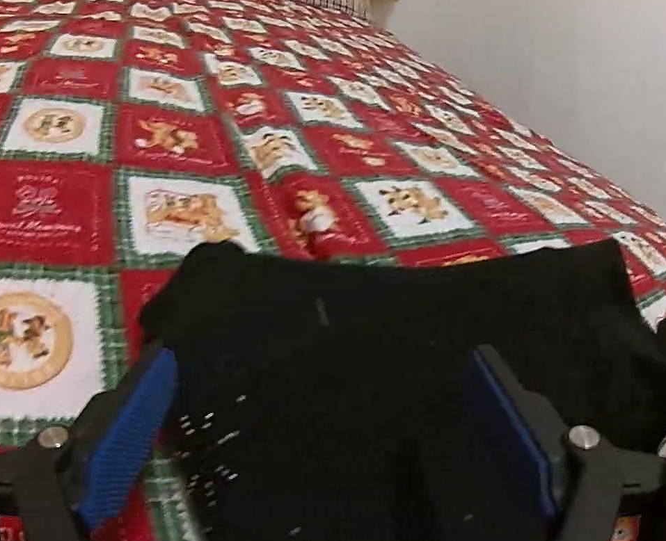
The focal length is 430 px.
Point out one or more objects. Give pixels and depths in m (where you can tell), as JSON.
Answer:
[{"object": "black pants", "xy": [399, 318]}, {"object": "bear-patterned quilt", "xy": [51, 137], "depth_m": 0.237}]

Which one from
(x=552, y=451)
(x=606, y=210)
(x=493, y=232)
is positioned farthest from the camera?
(x=606, y=210)

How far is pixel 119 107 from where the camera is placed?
0.294m

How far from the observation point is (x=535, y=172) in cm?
52.6

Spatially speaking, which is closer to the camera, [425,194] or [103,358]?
[103,358]

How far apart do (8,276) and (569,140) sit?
5.610ft

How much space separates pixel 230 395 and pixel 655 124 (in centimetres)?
160.5

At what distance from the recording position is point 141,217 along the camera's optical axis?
0.222 m

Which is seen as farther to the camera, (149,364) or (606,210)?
(606,210)

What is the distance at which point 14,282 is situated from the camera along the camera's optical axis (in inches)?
6.15

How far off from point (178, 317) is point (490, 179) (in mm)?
348

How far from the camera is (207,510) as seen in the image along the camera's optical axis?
12.5cm

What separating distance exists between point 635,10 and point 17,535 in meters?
1.872

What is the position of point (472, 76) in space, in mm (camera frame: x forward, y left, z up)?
(1725, -642, 863)

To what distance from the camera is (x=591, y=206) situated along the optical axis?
0.469 m

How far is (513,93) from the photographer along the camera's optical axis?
1577 mm

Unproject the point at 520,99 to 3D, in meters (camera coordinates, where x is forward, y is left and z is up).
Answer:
(1.553, -0.783, 0.693)

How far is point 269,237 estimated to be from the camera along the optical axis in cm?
25.0
